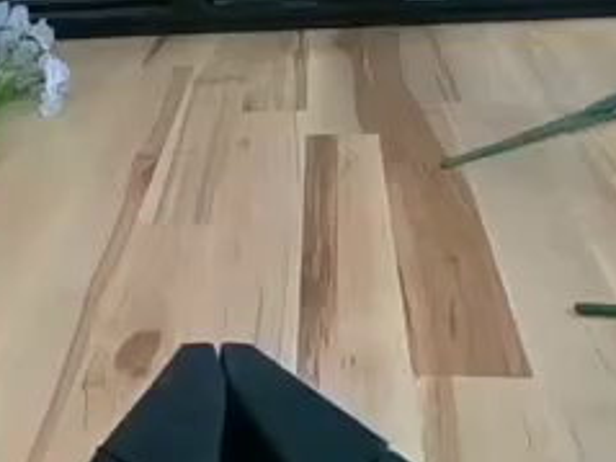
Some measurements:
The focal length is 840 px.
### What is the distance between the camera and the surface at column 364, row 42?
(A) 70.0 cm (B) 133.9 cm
A

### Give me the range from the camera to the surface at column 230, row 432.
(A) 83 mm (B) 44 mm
A

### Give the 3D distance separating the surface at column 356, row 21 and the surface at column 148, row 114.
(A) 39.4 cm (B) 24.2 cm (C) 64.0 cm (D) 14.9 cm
B

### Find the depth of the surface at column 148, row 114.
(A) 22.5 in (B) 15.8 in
A

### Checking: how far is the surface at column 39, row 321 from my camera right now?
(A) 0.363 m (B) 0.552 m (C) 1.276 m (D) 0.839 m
A

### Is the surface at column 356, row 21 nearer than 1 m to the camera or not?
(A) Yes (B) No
A

